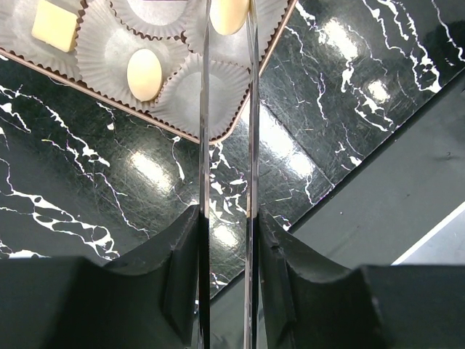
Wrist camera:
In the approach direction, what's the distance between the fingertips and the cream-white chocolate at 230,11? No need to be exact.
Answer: Approx. 8 centimeters.
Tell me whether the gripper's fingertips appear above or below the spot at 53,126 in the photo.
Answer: Below.
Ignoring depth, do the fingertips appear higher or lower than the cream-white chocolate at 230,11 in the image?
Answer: Lower.
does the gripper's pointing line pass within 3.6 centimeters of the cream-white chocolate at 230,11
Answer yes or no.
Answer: No.
